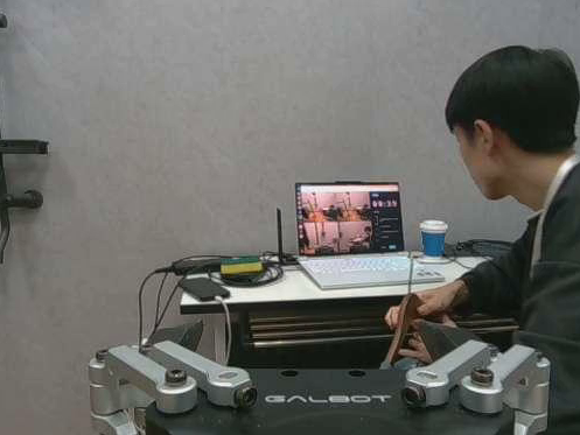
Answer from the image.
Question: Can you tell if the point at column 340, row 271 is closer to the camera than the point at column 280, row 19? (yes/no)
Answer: Yes.

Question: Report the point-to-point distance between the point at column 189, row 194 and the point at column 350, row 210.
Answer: 0.54 metres.

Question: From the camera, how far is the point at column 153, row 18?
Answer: 1.45 metres.

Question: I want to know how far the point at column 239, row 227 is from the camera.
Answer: 1.57 metres.

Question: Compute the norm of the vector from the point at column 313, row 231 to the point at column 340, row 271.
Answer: 0.18 metres.

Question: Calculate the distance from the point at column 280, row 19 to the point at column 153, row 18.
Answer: 0.41 metres.

